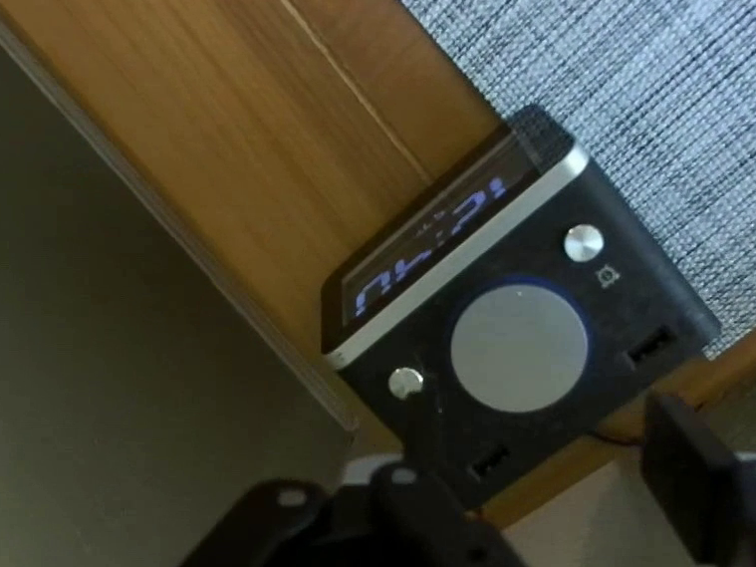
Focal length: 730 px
the large round silver button at x=520, y=339 z distance from camera ... 208 mm.
the large round silver button at x=520, y=339 physical width ... 39 mm.
camera-to-small silver button at x=582, y=242 distance ... 201 mm.
